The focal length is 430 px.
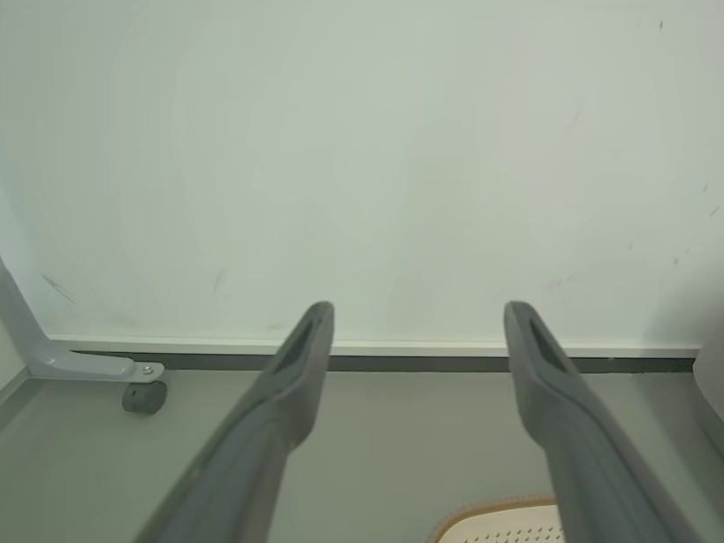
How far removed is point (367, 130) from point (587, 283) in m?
0.437

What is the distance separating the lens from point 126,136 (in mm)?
615

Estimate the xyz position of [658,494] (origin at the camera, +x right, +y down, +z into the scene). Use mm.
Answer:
(49, 37, 62)

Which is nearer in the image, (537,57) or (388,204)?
(537,57)

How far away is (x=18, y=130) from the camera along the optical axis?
0.615 m

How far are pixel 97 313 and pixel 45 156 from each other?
0.863 ft

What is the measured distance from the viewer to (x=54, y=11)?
1.790 feet

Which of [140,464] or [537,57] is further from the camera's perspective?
[140,464]

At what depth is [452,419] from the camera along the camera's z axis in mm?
698

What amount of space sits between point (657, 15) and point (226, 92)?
55.2cm

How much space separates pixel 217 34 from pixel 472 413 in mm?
663

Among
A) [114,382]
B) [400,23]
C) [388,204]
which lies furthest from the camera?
[114,382]

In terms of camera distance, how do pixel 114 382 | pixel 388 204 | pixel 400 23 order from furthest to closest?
1. pixel 114 382
2. pixel 388 204
3. pixel 400 23

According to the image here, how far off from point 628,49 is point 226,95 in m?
0.520

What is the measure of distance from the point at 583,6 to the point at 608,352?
56.2 cm

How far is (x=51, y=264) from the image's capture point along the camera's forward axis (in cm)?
71.8

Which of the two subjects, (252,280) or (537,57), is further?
(252,280)

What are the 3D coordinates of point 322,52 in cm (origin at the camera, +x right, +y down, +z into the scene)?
(-4.6, -27.0, 55.0)

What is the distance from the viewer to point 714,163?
57.0 cm

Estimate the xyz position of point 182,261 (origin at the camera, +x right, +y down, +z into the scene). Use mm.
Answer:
(-277, -15, 706)

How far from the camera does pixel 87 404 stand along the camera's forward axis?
0.742 meters

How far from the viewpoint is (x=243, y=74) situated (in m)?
0.569

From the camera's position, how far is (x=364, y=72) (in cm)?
55.8
